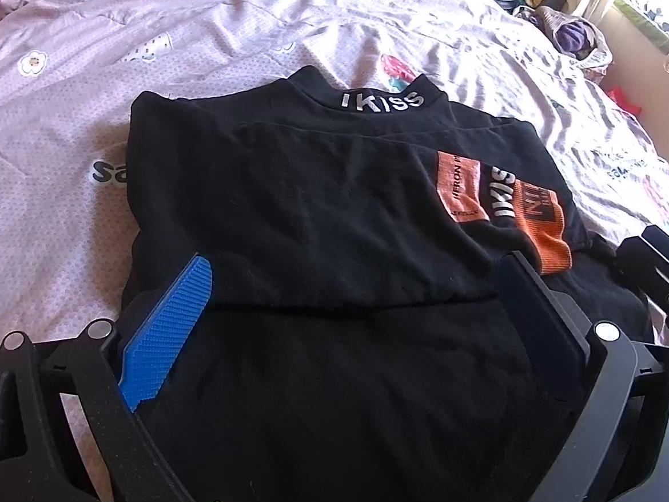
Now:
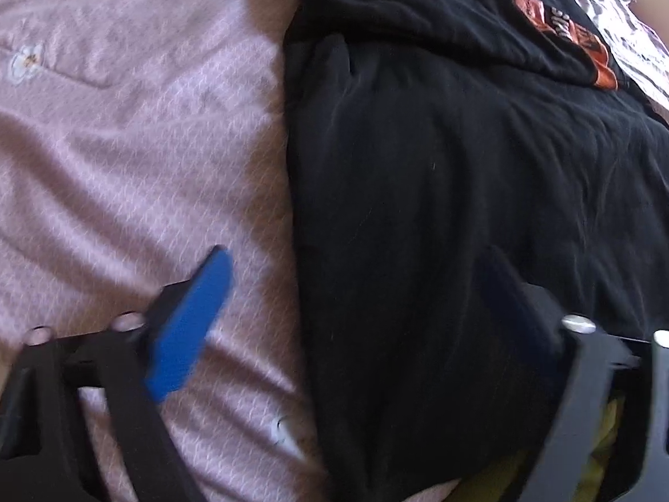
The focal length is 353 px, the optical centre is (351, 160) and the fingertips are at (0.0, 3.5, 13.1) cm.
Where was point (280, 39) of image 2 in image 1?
[116, 304]
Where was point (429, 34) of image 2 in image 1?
[277, 305]
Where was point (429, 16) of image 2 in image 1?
[282, 274]
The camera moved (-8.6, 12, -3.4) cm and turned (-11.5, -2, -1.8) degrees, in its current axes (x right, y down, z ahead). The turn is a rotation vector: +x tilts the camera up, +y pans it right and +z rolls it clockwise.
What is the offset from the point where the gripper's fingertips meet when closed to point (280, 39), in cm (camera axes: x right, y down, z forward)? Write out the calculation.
In image 1: (116, 304)
Lens distortion: too large to triangulate
Estimated depth ≈ 20.8 cm
Right of the camera ≈ -4.4 cm
Down from the camera ≈ -7.5 cm
From the fingertips = (right, down, depth) - fingertips = (-4.4, -7.5, 20.8) - (0.0, 3.5, 13.1) = (-4.4, -11.0, 7.7) cm
Between the fingers? no
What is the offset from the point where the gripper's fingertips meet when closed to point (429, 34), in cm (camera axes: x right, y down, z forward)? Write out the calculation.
In image 1: (277, 305)
Lens distortion: too large to triangulate
Estimated depth ≈ 21.8 cm
Right of the camera ≈ 5.1 cm
Down from the camera ≈ -8.3 cm
From the fingertips = (right, down, depth) - fingertips = (5.1, -8.3, 21.8) - (0.0, 3.5, 13.1) = (5.1, -11.8, 8.7) cm
Between the fingers? no
